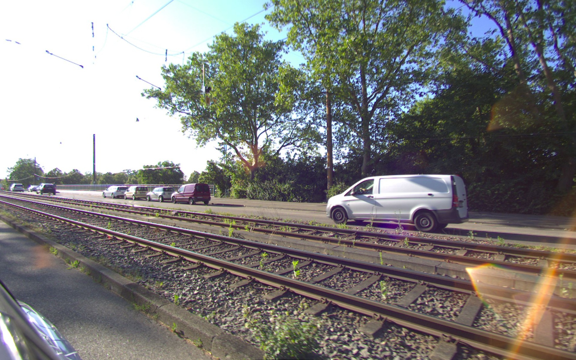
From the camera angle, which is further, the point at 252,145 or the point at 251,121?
the point at 252,145

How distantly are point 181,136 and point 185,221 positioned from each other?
68.3ft

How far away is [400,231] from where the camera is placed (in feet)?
32.9

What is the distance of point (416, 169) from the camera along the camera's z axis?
20.7 m

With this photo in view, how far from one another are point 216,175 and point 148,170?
20.9 m

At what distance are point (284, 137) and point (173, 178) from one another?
2909 cm

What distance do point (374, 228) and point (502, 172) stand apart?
422 inches

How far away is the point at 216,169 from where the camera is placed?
36.2 meters

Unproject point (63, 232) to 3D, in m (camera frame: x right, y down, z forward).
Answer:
(-6.39, 1.52, 8.69)

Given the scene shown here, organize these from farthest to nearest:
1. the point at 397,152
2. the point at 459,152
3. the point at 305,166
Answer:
1. the point at 305,166
2. the point at 397,152
3. the point at 459,152

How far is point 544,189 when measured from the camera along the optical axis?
14.8 m

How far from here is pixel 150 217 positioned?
13.0m

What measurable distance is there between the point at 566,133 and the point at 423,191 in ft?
30.8

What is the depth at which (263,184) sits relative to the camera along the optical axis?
27806mm

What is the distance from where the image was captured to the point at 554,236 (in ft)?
31.4

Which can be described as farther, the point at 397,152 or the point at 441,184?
the point at 397,152

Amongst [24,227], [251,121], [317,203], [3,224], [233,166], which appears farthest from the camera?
[233,166]

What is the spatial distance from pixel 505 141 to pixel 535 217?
381cm

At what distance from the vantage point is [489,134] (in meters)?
16.0

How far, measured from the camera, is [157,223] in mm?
10714

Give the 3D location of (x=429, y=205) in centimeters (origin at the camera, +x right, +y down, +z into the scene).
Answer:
(470, 84, 966)

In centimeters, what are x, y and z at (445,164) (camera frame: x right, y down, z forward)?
(924, -80, 1703)

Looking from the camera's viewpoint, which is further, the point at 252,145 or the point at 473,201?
the point at 252,145
